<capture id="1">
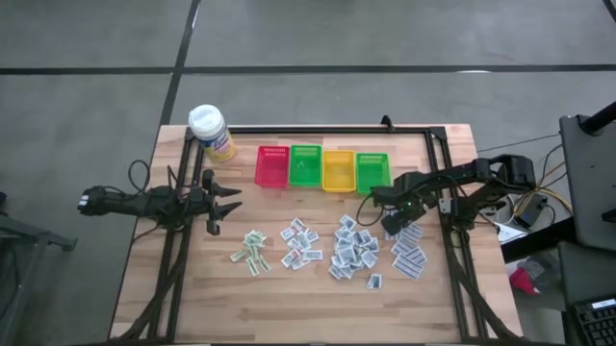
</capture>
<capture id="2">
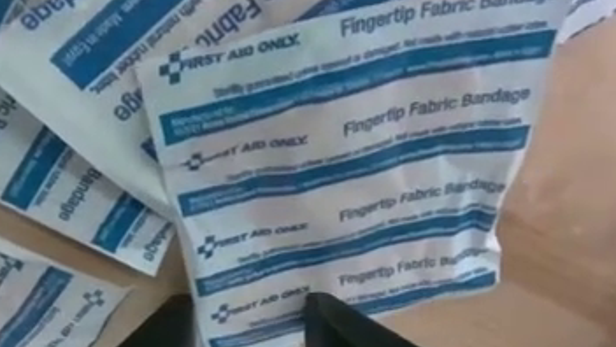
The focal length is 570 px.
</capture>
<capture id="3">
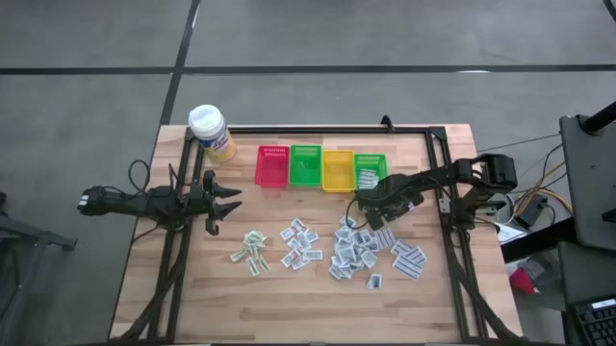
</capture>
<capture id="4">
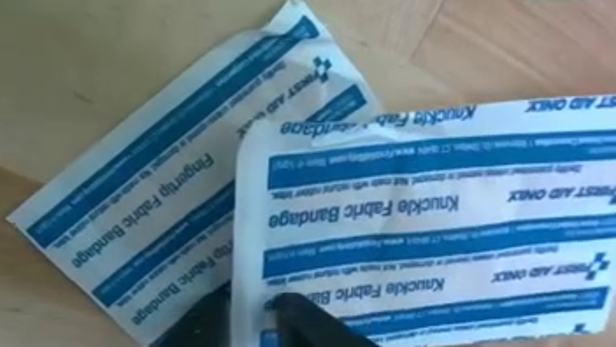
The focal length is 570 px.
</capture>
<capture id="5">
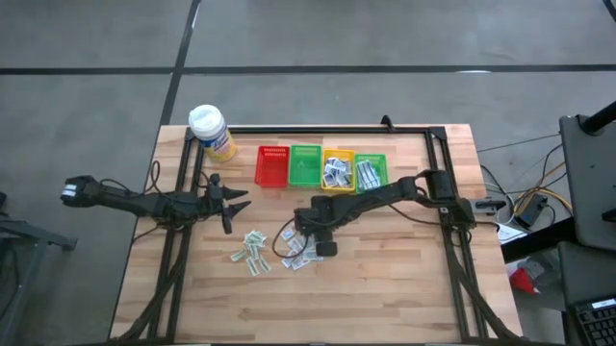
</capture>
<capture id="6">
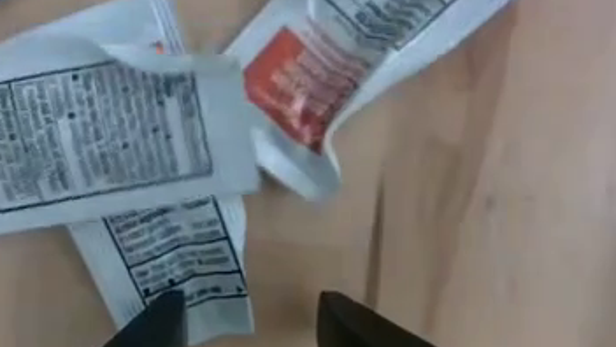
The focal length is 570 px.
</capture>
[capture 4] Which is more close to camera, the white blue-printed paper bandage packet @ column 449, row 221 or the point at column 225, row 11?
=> the point at column 225, row 11
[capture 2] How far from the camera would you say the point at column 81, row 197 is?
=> 83 mm
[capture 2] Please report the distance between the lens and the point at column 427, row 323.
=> 125 mm
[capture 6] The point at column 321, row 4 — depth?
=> 106 mm
